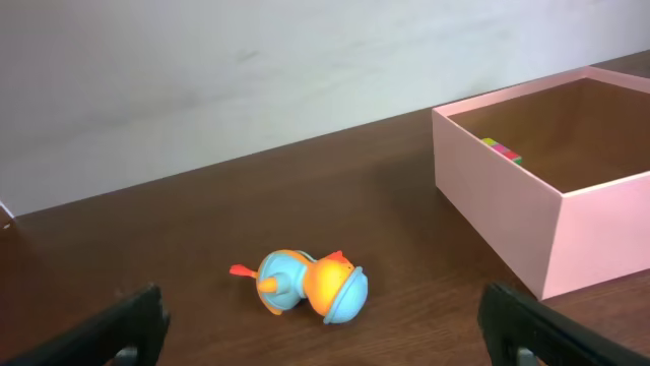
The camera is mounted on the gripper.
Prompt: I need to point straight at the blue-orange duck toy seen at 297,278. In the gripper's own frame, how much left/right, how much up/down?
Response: 2.4 centimetres left; 12.0 centimetres down

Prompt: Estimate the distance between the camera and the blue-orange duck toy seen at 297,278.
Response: 27.6 centimetres

